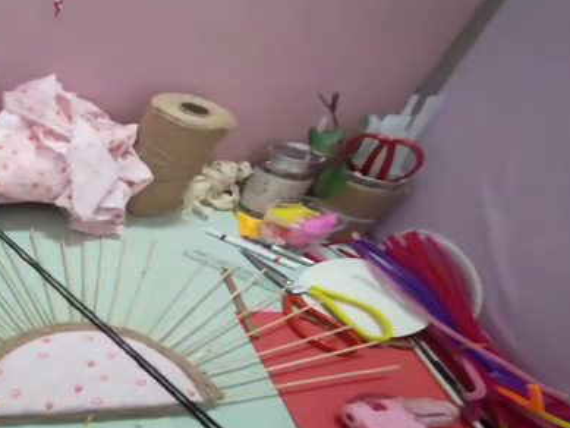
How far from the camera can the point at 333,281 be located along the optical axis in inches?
24.17

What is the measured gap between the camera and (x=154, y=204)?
62.8 cm

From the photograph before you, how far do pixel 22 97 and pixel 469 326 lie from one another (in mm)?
588

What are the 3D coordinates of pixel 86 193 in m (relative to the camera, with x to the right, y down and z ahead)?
(-0.214, -0.035, 0.495)

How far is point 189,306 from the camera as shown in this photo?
0.494 meters

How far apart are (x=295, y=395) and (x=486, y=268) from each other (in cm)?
28.7

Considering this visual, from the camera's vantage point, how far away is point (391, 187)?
706 millimetres

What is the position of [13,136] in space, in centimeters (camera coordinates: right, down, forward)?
(-30.1, -12.7, 47.9)

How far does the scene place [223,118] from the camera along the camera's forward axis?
584 mm

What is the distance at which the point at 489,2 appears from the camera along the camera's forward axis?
2.227 ft

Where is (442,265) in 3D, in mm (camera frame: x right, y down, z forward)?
(157, 77, 631)

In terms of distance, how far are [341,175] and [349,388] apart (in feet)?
1.057

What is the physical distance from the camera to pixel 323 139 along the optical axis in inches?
24.98

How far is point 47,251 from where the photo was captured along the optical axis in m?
0.493

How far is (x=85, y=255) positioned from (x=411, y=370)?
365 millimetres

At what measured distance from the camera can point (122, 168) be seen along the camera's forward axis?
54.0cm
